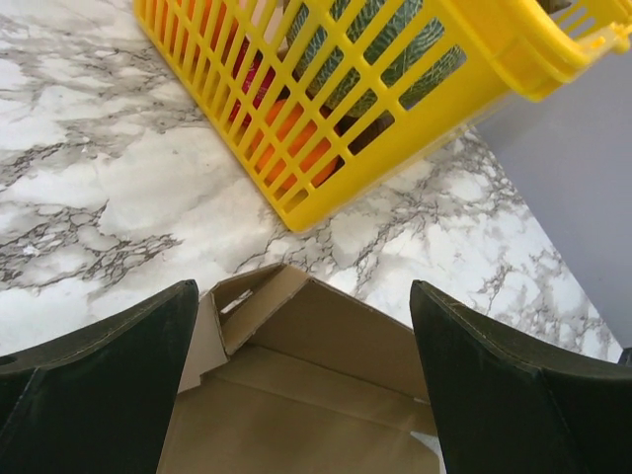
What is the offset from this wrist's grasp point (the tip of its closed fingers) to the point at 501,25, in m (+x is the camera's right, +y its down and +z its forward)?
(0.079, -0.104, 0.002)

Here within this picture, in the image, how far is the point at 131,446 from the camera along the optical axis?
0.097 m

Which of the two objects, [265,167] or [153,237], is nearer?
[153,237]

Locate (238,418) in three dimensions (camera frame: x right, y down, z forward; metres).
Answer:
(-0.054, 0.118, 0.258)

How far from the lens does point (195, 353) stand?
0.190 metres

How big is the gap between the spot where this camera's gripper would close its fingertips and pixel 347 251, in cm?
22.9

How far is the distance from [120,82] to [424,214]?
0.343 metres

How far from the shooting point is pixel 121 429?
93mm

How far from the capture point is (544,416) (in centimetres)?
6.1

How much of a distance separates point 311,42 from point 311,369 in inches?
9.04

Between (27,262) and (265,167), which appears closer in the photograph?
(27,262)

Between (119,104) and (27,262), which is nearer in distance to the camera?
(27,262)

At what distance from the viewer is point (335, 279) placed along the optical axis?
0.352 m

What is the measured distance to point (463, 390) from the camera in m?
0.096

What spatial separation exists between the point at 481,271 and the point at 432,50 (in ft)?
1.177

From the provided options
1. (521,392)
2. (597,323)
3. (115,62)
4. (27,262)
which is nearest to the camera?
(521,392)

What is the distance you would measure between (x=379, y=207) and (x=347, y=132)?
0.649ft

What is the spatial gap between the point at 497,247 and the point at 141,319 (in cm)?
51.3

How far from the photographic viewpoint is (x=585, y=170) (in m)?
0.601

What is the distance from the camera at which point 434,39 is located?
184 millimetres

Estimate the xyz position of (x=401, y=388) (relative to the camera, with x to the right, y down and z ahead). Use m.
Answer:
(0.070, 0.123, 0.324)

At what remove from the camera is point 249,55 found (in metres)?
0.265

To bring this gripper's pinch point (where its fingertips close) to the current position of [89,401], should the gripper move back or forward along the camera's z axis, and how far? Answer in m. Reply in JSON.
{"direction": "back", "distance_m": 0.069}

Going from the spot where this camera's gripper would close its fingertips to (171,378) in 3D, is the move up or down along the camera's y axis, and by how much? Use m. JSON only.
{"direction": "down", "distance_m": 0.025}

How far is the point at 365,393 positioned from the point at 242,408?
4.22 inches

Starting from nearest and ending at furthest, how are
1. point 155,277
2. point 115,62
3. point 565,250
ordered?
point 155,277 → point 115,62 → point 565,250

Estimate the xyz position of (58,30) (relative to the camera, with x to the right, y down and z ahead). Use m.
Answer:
(-0.212, -0.173, 0.313)
